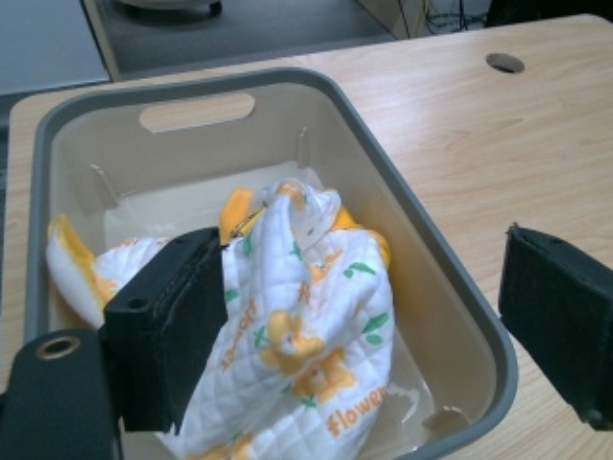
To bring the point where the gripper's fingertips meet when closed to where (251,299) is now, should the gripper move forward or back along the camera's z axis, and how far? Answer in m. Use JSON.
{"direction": "forward", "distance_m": 0.057}

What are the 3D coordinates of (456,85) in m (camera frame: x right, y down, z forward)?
(0.173, -0.166, 0.471)

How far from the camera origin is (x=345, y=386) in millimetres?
184

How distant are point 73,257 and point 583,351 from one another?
7.68 inches

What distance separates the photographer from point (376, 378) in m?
0.19

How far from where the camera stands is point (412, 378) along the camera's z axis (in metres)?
0.25

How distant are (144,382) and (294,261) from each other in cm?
10.5

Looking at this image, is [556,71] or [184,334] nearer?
[184,334]

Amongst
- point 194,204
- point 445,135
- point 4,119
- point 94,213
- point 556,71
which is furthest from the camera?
point 4,119

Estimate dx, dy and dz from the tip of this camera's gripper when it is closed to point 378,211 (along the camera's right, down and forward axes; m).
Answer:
(0.033, -0.019, 0.153)

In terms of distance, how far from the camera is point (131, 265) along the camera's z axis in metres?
0.23

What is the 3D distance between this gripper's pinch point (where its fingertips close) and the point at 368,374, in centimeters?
9.5

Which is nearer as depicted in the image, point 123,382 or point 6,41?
point 123,382

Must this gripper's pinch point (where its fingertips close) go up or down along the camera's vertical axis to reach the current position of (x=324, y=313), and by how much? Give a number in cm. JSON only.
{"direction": "down", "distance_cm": 2.8}

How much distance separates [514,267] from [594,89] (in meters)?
0.52

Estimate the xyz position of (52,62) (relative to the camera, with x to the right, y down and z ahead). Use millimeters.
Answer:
(-743, -491, 1233)

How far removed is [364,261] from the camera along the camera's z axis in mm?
201

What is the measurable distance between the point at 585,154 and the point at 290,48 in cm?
139.2

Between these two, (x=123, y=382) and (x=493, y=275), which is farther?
(x=493, y=275)

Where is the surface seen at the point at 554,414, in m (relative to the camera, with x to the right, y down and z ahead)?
(0.151, 0.113, 0.247)

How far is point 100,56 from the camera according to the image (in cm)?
127.4

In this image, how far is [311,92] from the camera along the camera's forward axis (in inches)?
12.36

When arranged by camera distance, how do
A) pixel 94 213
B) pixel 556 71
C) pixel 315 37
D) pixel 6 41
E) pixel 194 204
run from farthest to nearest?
pixel 315 37 → pixel 6 41 → pixel 556 71 → pixel 194 204 → pixel 94 213

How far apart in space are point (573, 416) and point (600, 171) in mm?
254

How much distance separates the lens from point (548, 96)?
0.47 meters

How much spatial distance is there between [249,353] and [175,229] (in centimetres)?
18.3

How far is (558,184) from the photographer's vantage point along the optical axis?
37.6cm
